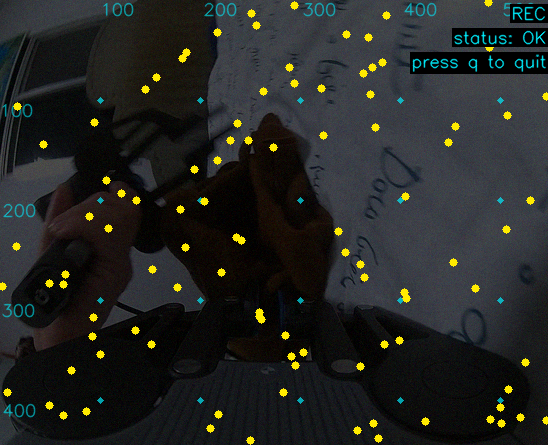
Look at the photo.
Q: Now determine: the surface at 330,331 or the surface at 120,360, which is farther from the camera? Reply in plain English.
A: The surface at 330,331, it's more distant.
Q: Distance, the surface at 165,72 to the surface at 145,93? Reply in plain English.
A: Approximately 6.3in.
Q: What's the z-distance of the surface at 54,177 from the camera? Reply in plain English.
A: Approximately 44.1in.
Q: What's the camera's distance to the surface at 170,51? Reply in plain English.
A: 48.4in, roughly.
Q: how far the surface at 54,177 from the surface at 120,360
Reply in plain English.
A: It comes to 64.2in.
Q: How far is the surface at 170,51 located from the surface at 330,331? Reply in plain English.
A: 65.1in
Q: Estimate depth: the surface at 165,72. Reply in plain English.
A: The surface at 165,72 sits about 48.3in away.
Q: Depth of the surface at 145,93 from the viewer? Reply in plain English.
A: The depth is 47.4in.
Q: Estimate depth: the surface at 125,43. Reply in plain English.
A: It's 45.2in away.
